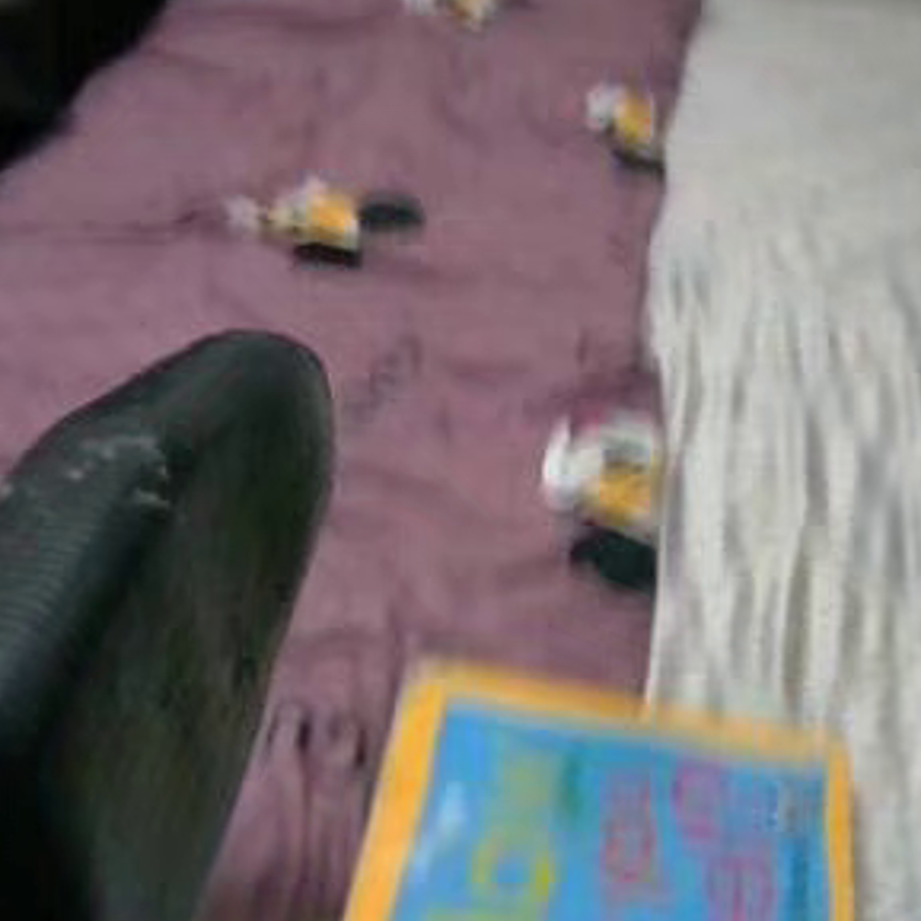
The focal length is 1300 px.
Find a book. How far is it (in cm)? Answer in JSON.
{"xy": [600, 919], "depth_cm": 46.6}
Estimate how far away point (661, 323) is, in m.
0.850
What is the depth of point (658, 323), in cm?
85.0
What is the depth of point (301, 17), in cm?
115.6
